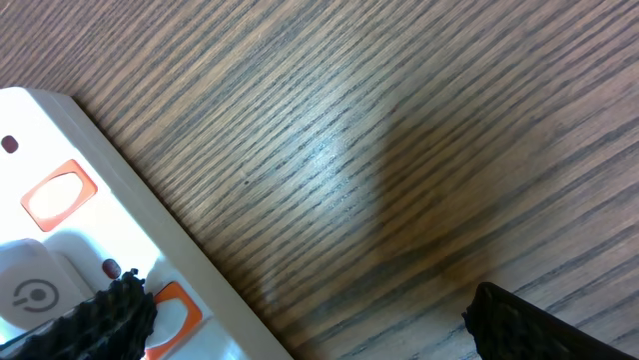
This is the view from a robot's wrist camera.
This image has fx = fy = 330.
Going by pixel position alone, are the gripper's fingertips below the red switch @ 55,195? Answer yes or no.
Yes
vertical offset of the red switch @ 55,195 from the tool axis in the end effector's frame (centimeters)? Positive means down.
-2.1
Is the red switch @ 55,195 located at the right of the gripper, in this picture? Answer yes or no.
No
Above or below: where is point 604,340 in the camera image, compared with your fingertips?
Below
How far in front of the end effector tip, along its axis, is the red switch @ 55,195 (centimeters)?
2.3
